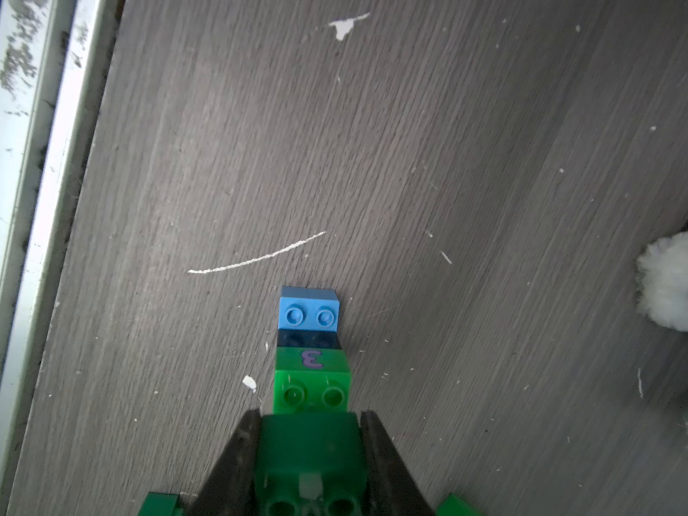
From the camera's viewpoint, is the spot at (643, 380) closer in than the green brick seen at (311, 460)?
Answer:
No
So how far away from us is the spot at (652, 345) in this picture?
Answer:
The spot at (652, 345) sits about 21.9 centimetres away.
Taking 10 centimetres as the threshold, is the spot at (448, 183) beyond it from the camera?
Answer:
Yes
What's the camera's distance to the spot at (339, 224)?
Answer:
16.5 centimetres.
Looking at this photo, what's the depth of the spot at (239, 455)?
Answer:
The camera is 7.0 centimetres from the spot at (239, 455).
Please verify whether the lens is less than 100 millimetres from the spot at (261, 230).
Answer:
No
